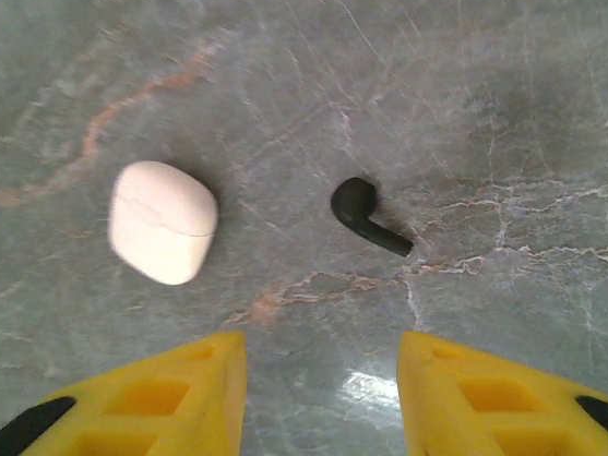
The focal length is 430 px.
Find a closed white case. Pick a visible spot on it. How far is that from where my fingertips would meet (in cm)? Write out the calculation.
Where the fingertips would meet: pixel (322, 351), depth ≈ 9.3 cm
Closed white case: pixel (164, 222), depth ≈ 16.3 cm
Forward = object depth − fingertip depth = 16.3 − 9.3 = 7.0 cm
Right of the fingertips ≈ -6.0 cm
Down from the fingertips ≈ -2.3 cm
Distance = √(forward² + right² + down²) = √(7.0² + (-6.0)² + (-2.3)²) = 9.5 cm
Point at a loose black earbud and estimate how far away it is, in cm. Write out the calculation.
Location: (354, 203)
Opposite edges: (342, 182), (387, 249)
Size in pixels = √((387 − 342)² + (249 − 182)²) = 81 px
Physical size ≈ 2.7 cm
Depth = focal length × physical size / size in pixels = 430 × 2.7 / 81 = 14.3 cm
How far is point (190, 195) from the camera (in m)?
0.161
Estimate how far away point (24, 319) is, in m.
0.244
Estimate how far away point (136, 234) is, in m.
0.169
